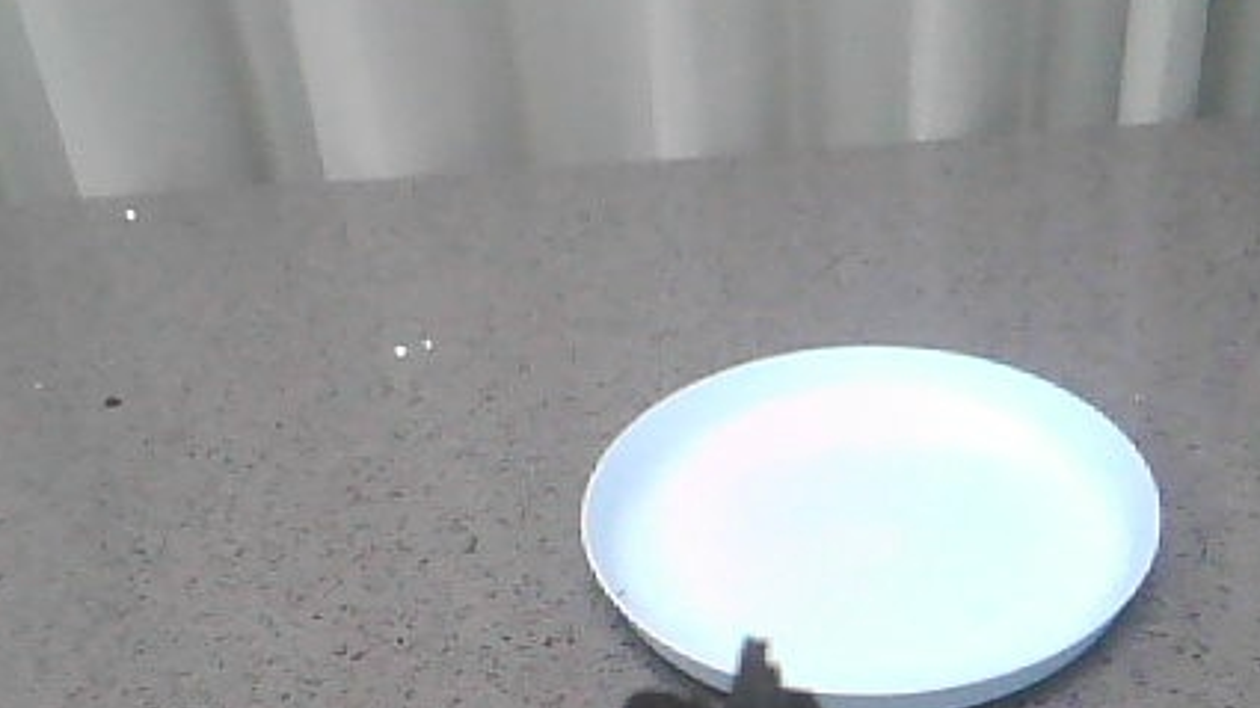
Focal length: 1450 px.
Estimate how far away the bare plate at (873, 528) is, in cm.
45.2
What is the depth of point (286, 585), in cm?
48.4
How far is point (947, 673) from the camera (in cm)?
42.6
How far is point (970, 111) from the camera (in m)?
0.748
